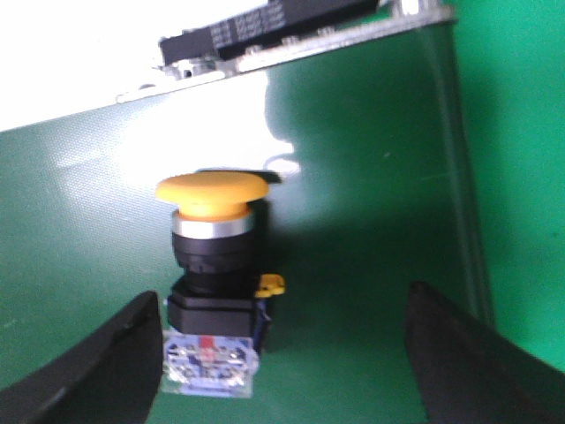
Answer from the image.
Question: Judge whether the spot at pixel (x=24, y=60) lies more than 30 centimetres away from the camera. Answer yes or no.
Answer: No.

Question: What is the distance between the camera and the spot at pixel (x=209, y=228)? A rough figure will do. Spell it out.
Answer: Fourteen centimetres.

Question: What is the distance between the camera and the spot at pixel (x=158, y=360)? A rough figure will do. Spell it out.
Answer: Eleven centimetres.

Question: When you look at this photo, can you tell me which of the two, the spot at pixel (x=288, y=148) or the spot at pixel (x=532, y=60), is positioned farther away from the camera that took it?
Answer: The spot at pixel (x=532, y=60).

